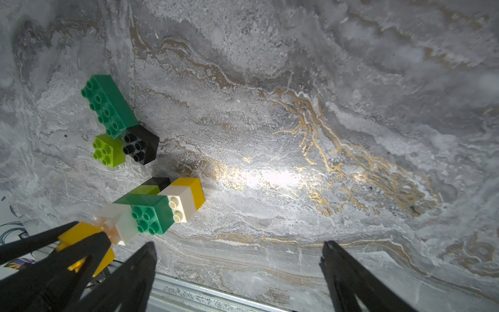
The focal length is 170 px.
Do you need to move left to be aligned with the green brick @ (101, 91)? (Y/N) Y
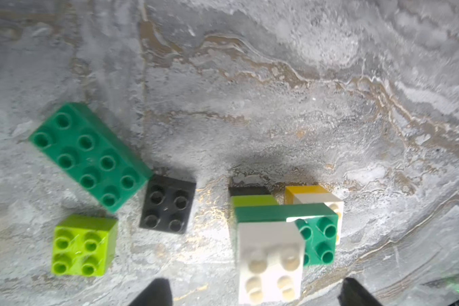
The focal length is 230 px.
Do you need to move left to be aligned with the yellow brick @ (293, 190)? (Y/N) N
